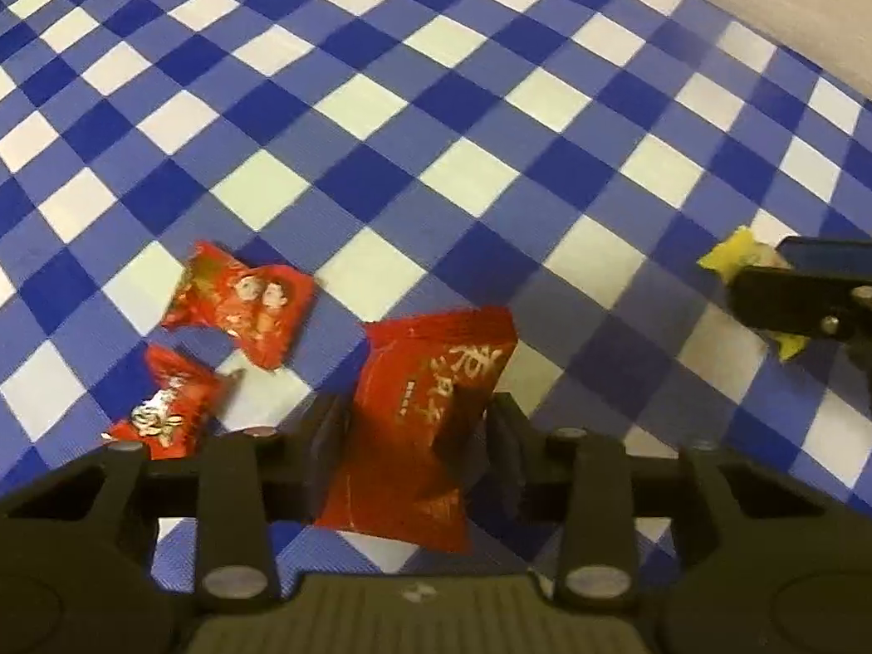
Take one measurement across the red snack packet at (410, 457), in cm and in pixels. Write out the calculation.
Real size ≈ 5.8 cm
Opposite edges: (391, 538), (445, 313)
Size in pixels = √((445 - 391)² + (538 - 313)²) = 231 px
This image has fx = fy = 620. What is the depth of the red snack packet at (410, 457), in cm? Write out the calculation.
Distance from the camera = focal length × real size / size in pixels = 620 × 5.8 / 231 = 15.6 cm
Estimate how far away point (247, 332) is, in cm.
18.3
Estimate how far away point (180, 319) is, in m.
0.192
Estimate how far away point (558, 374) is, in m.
0.191
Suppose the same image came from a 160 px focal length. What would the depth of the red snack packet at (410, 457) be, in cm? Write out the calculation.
Distance from the camera = focal length × real size / size in pixels = 160 × 5.8 / 231 = 4.0 cm
